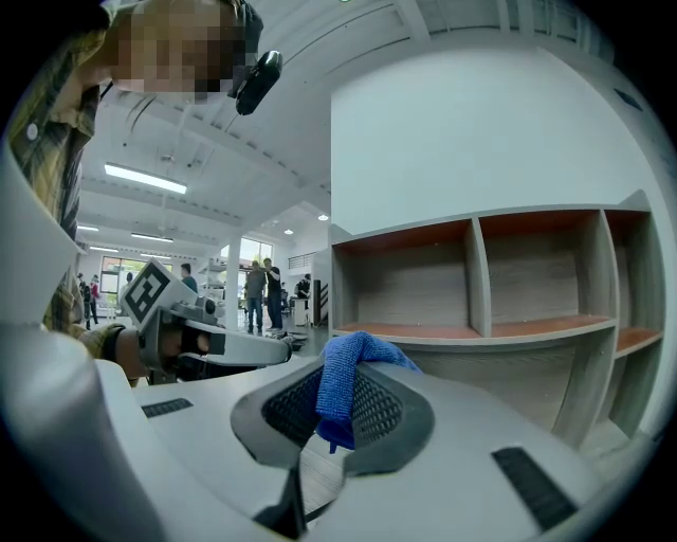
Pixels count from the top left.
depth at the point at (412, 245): 38.2 cm
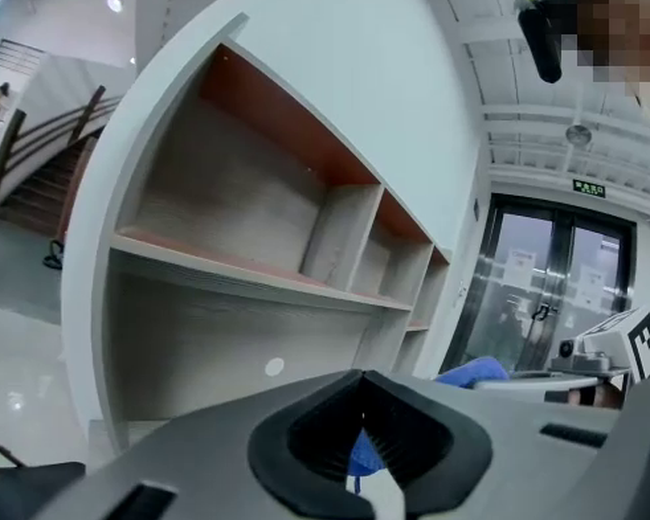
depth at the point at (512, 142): 137.9 cm
